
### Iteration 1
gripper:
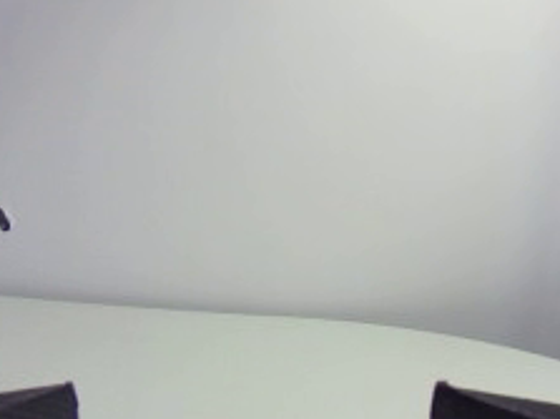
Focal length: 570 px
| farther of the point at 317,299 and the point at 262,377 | the point at 317,299 |

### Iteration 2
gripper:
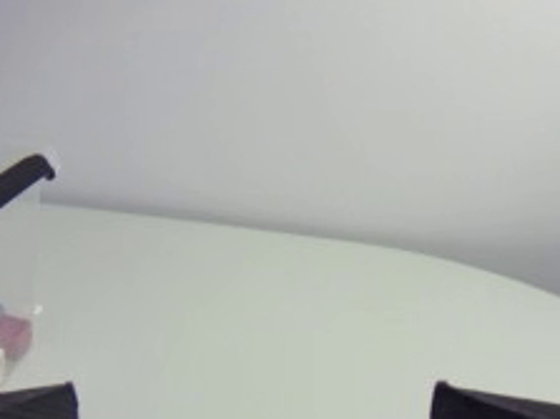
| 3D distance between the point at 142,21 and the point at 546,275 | 68.2 cm |
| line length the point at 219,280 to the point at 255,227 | 16.9 cm |
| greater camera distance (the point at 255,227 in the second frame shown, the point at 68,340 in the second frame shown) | the point at 255,227 in the second frame shown |
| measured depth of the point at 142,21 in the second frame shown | 69.1 cm |
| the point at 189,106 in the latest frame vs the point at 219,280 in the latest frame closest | the point at 219,280 in the latest frame |
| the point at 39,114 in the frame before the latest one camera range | 74.9 cm |
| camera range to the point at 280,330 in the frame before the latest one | 74.0 cm |
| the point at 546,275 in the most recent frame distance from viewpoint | 80.3 cm |
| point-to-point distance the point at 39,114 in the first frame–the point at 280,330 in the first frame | 45.0 cm |
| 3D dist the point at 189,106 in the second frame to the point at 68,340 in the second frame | 35.8 cm |
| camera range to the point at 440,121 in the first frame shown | 80.1 cm |
